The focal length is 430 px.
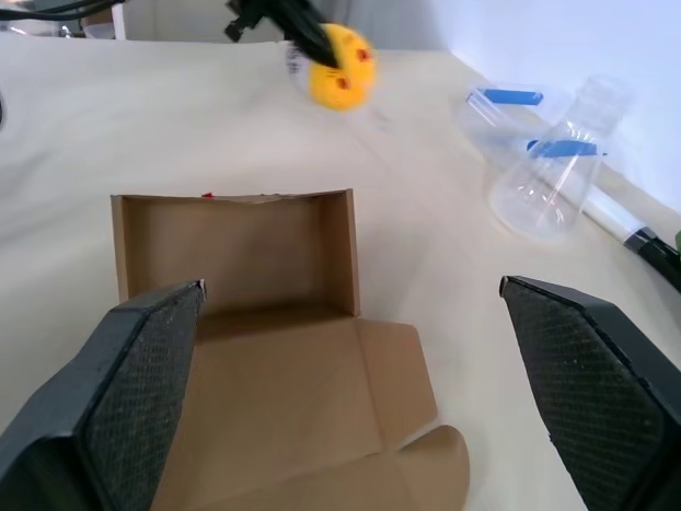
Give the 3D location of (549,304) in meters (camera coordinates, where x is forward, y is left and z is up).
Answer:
(0.082, -0.040, -0.009)

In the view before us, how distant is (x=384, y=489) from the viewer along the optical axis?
0.24m

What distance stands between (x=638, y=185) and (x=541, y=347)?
2.252ft

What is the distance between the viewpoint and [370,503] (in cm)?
23.0

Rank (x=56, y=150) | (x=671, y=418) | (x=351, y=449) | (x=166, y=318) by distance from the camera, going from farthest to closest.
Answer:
(x=56, y=150)
(x=351, y=449)
(x=166, y=318)
(x=671, y=418)

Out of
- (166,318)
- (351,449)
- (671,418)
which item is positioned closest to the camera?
(671,418)

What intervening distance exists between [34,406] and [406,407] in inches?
9.51

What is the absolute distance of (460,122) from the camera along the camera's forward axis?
61.8cm

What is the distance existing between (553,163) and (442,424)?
12.73 inches

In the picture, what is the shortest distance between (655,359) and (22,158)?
465mm

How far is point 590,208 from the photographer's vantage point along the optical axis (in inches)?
19.91

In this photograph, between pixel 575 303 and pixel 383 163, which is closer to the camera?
pixel 575 303

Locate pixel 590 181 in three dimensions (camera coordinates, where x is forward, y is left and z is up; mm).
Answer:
(439, -255, 76)

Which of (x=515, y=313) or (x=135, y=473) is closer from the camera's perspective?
(x=135, y=473)

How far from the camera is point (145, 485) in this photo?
6.7 centimetres

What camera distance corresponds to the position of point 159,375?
0.07 metres

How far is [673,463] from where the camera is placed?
0.06 m

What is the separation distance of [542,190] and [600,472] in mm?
471

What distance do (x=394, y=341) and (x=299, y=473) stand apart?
0.10 m

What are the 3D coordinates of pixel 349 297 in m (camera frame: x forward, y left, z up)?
(0.282, -0.006, -0.027)

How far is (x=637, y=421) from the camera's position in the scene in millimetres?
60

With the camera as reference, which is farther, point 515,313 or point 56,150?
point 56,150

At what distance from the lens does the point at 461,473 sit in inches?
9.92
